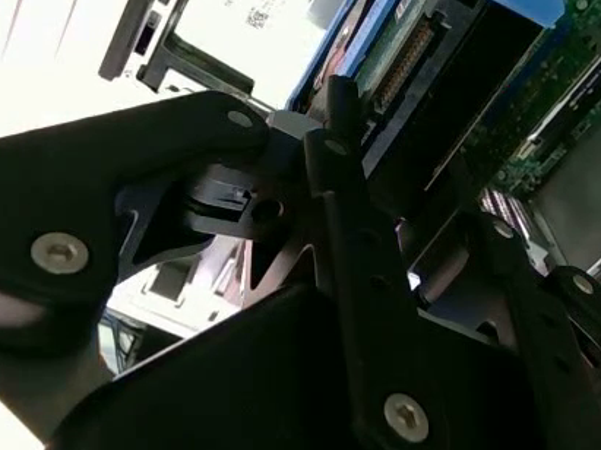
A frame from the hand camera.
Input: Which one's nearer, the point at (360, 317) or the disk at (442, 50)?
Output: the point at (360, 317)
Input: Which one's nearer, the point at (22, 189) or the point at (234, 56)?
Output: the point at (22, 189)
Input: Which one's nearer, the point at (87, 127) or the point at (160, 66)?
Output: the point at (87, 127)
Input: How far off is the point at (303, 365) from whoever took this picture?
Output: 0.077 metres
Input: I need to know: is the point at (242, 431) over 0.1 metres from the camera? Answer yes or no.
Output: no
Input: So how far is the point at (242, 431) from the disk at (442, 50)?
Output: 0.093 metres
